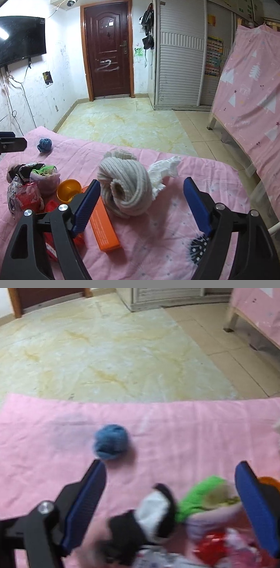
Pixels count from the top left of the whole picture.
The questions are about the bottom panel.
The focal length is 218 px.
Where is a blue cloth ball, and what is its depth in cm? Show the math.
Pixel: (112, 442)
Opposite edges: (92, 446), (129, 438)
Size in the image = sqrt((129 - 92)**2 + (446 - 438)**2) = 38 px
Actual size ~ 3.6 cm
Depth = focal length * actual size / size in the image = 218 * 3.6 / 38 = 20.7 cm
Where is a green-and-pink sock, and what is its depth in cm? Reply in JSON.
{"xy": [205, 496], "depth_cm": 16.7}
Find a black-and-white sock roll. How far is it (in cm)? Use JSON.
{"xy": [145, 521], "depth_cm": 14.3}
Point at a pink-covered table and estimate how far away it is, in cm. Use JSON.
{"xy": [202, 429], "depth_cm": 24.0}
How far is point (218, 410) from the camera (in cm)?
25.8
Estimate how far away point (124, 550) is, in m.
0.132
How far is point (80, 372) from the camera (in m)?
1.330
